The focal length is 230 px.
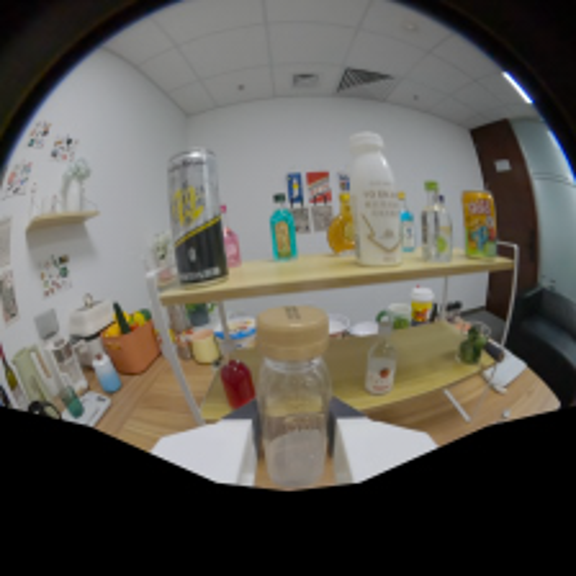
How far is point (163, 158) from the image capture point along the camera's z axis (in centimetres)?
135.3

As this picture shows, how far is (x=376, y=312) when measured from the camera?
7.129ft

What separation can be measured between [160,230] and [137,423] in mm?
1409

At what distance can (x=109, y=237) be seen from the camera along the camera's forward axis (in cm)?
86.6

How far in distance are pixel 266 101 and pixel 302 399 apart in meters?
2.503

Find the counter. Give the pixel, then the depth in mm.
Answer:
(155, 399), 479 mm

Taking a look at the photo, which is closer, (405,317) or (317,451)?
(317,451)

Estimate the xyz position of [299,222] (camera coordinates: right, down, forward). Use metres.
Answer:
(0.102, -0.603, 1.955)

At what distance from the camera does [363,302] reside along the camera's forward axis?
2143 millimetres

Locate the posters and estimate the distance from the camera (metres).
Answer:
[312,194], 1.892 metres

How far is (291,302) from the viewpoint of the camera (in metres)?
2.140

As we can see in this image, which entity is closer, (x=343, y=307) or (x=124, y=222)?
(x=124, y=222)

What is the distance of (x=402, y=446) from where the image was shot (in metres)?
0.059

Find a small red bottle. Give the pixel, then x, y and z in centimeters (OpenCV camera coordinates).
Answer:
(237, 381), at (-5.9, 10.9, 24.6)

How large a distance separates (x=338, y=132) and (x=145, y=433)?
245.0cm

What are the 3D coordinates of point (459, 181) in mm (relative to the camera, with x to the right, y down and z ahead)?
(2014, -1280, 1805)

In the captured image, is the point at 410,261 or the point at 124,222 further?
the point at 124,222

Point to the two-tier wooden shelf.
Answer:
[322,273]

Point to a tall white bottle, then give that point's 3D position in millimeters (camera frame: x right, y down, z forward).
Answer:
(376,199), at (86, -88, 194)

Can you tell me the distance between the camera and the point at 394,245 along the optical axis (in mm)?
205

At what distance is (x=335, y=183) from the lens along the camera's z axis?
186.7 centimetres

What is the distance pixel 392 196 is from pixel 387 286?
2.108 m

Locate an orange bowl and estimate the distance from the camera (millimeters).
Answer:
(129, 348), 556 millimeters
